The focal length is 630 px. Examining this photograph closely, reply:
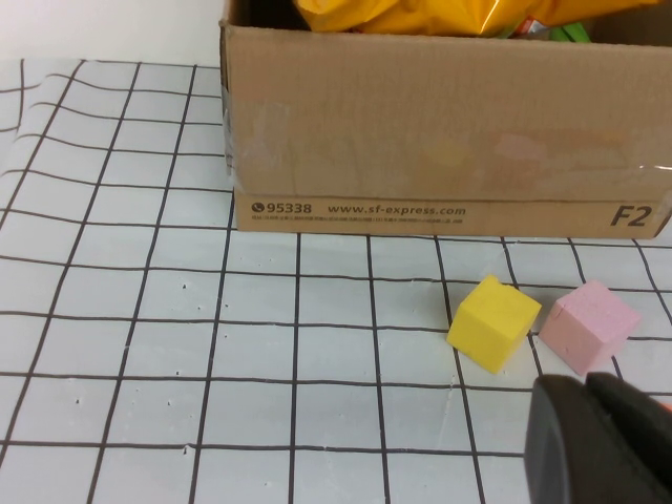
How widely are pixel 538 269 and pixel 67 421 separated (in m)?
0.32

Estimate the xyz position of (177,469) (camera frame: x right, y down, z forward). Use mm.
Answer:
(-80, 108, 330)

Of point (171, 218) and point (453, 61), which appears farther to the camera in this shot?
point (171, 218)

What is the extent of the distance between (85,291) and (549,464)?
0.36 m

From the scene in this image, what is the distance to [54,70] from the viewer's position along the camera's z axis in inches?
22.30

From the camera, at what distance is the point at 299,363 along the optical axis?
37.9cm

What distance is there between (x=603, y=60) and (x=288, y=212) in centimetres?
21.2

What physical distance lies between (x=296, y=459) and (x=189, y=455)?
0.06m

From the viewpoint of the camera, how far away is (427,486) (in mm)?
334

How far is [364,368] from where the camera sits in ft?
1.25

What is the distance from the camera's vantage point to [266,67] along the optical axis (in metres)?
0.35

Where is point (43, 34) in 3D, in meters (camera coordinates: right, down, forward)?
(-0.256, -0.201, 0.568)

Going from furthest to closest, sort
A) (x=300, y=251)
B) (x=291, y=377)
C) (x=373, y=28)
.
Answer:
(x=300, y=251), (x=291, y=377), (x=373, y=28)

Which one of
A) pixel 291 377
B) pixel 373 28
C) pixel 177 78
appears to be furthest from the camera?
pixel 177 78

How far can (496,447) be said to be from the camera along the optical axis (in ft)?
1.15

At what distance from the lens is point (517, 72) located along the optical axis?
0.36 metres

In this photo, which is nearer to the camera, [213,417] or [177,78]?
[213,417]

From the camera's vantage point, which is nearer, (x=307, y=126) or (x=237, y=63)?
(x=237, y=63)

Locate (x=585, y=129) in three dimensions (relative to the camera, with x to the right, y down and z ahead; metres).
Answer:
(0.154, -0.080, 0.389)

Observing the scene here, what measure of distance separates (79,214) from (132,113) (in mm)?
127

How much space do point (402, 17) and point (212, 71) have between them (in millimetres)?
292

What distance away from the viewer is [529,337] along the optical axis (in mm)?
406

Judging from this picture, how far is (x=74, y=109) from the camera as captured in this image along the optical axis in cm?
53.3
